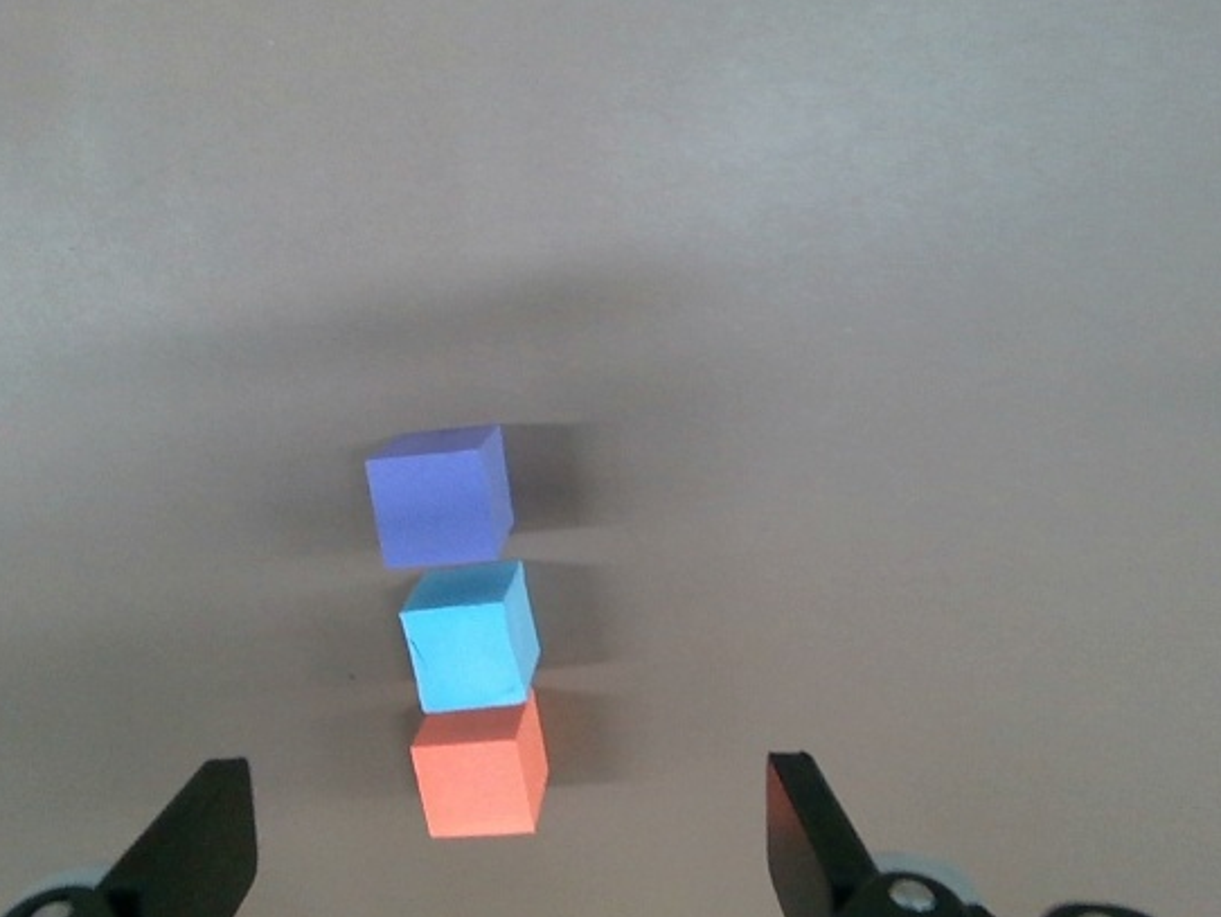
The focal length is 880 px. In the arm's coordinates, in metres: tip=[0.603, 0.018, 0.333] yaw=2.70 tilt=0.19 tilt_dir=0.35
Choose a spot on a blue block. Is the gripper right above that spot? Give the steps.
Blue block: at (465, 616)
Spot straight below the gripper: (624, 410)
Error right in the picture ≈ -0.080 m
Error up in the picture ≈ -0.101 m
Picture right, in the arm's axes = (cos(yaw), sin(yaw)) = (cos(2.70), sin(2.70)) = (-0.904, 0.427)
Picture up, in the arm's axes = (-sin(yaw), cos(yaw)) = (-0.427, -0.904)
Move = error right × picture right + error up × picture up = -0.080 × (-0.904, 0.427) + (-0.101) × (-0.427, -0.904) = (0.115, 0.057) m
Goal = tip + move = (0.603, 0.018) + (0.115, 0.057) = (0.718, 0.075) m
Distance to move = √(0.115² + 0.057²) = 0.128 m
Lined up (within 0.02 m)? 0.128 ≥ 0.02, so no
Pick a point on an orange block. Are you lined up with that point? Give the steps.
Orange block: at (480, 762)
Spot straight below the gripper: (624, 410)
Error right in the picture ≈ -0.075 m
Error up in the picture ≈ -0.190 m
Picture right, in the arm's axes = (cos(yaw), sin(yaw)) = (cos(2.70), sin(2.70)) = (-0.904, 0.427)
Picture up, in the arm's axes = (-sin(yaw), cos(yaw)) = (-0.427, -0.904)
Move = error right × picture right + error up × picture up = -0.075 × (-0.904, 0.427) + (-0.190) × (-0.427, -0.904) = (0.149, 0.140) m
Goal = tip + move = (0.603, 0.018) + (0.149, 0.140) = (0.752, 0.158) m
Distance to move = √(0.149² + 0.140²) = 0.204 m
Lined up (within 0.02 m)? 0.204 ≥ 0.02, so no
